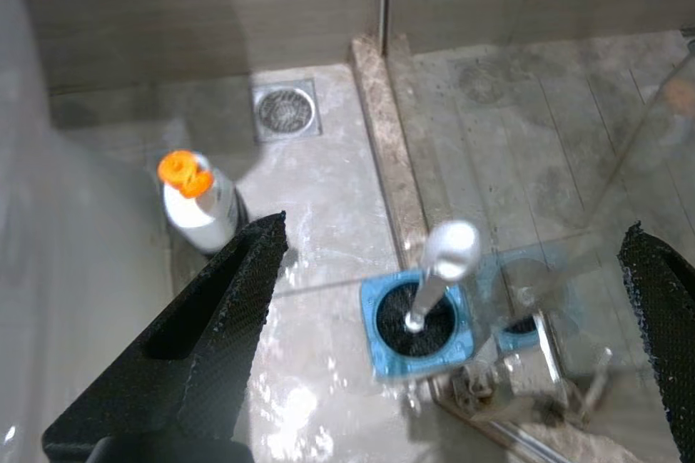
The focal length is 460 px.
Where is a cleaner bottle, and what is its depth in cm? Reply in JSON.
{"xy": [201, 203], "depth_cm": 39.6}
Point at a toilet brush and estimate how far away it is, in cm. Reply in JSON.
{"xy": [444, 268], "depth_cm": 19.9}
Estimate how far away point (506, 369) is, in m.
0.382
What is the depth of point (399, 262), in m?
0.644
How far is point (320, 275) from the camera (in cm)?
63.4
